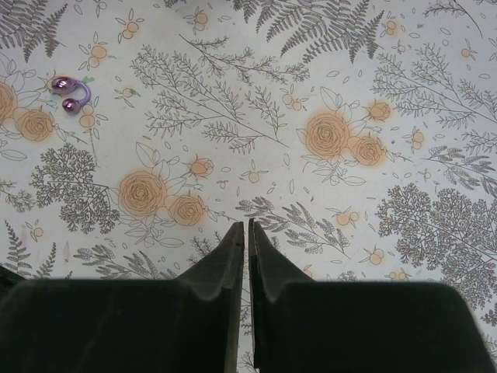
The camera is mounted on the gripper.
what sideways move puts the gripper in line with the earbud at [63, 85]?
0.15m to the left
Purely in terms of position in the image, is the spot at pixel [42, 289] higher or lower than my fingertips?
lower
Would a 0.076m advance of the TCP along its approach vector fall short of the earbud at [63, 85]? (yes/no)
yes
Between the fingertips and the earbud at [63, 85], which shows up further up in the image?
the earbud at [63, 85]
